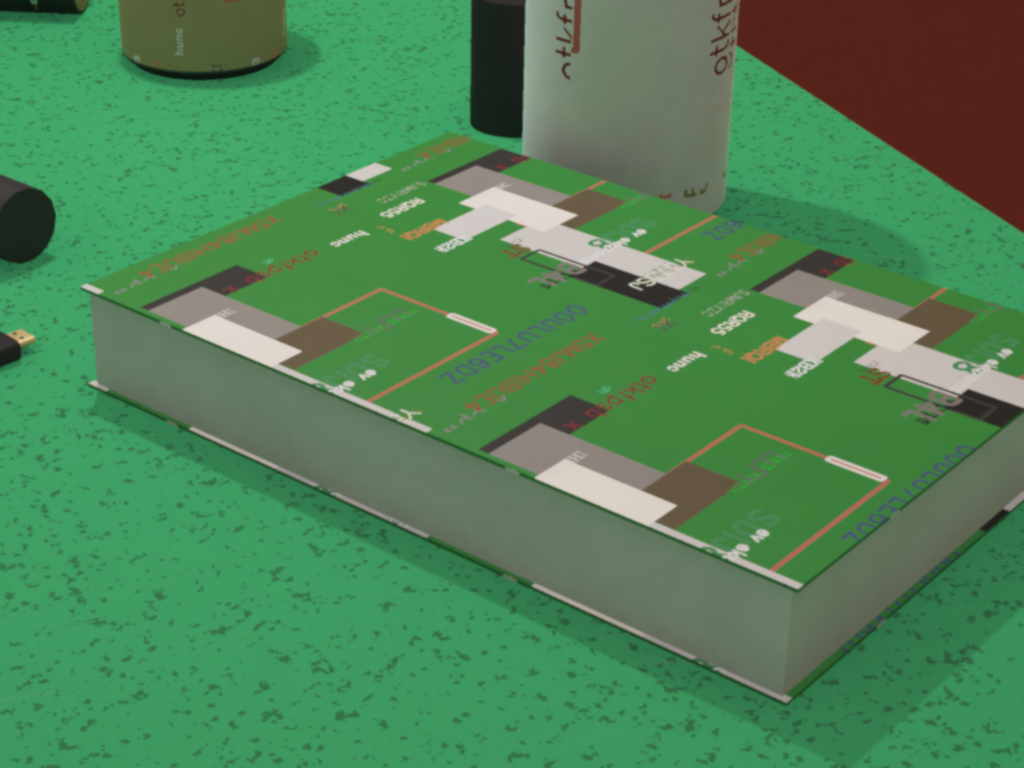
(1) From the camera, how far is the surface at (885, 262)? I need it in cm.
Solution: Approximately 68.3 centimetres
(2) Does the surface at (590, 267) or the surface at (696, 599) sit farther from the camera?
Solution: The surface at (590, 267)
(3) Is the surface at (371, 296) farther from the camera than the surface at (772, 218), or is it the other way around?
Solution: The surface at (772, 218)
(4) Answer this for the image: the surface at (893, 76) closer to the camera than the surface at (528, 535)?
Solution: No
